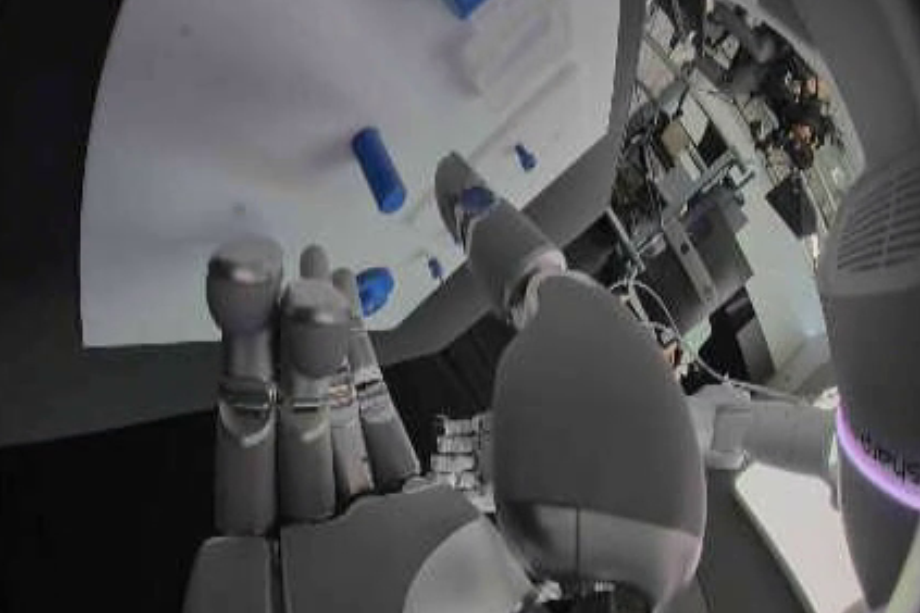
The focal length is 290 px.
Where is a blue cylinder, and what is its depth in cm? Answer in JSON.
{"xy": [370, 151], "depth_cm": 14.1}
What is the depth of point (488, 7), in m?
0.122
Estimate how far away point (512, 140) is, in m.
0.224
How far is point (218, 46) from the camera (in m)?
0.075
